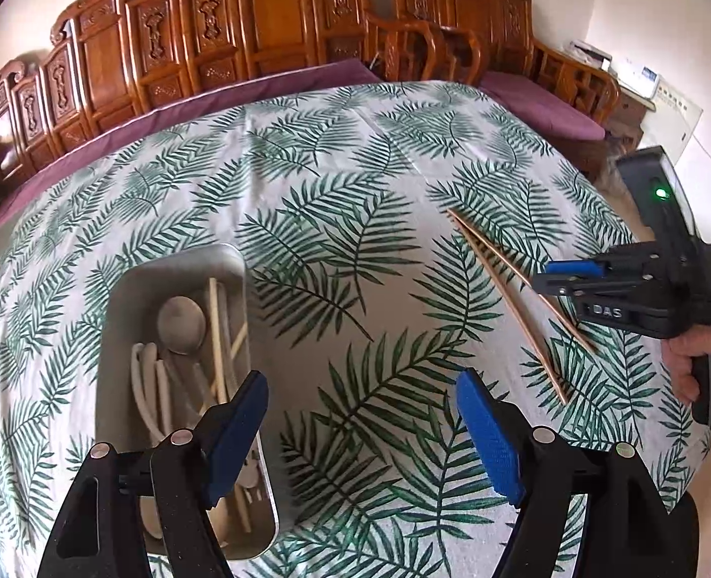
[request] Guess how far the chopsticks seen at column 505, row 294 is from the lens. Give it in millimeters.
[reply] 251 mm
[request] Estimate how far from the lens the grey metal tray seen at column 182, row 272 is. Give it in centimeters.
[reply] 22.4 cm
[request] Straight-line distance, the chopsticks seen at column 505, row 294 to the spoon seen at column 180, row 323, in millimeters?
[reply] 276 mm
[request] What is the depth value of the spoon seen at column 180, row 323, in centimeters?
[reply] 22.3 cm
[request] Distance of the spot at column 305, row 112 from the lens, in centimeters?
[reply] 45.5 cm
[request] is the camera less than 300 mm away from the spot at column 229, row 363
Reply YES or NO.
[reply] YES
